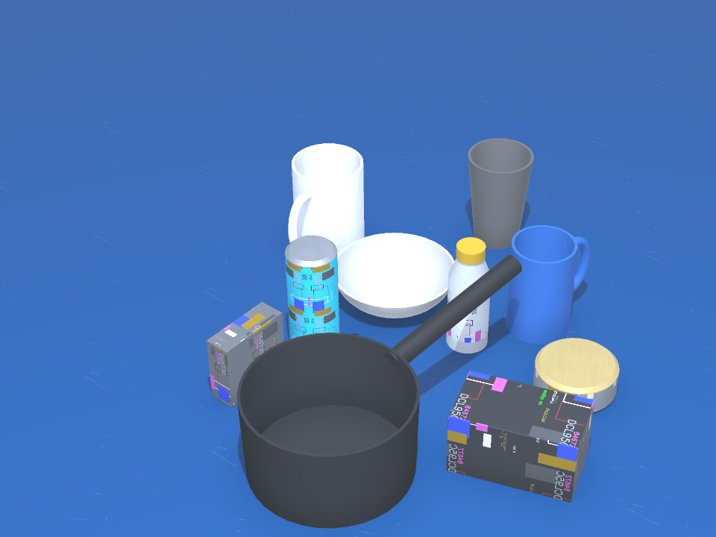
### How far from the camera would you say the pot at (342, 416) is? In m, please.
The depth of the pot at (342, 416) is 1.36m.

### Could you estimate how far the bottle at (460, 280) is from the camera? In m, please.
Looking through the camera, the bottle at (460, 280) is about 1.39m away.

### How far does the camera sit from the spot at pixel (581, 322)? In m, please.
Measured from the camera, the spot at pixel (581, 322) is 1.48m away.

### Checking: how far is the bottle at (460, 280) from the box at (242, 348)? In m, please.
The estimated distance from the box at (242, 348) to the bottle at (460, 280) is 0.23m.

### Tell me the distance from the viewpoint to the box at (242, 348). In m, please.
Along the camera's viewing axis, the box at (242, 348) is 1.36m out.

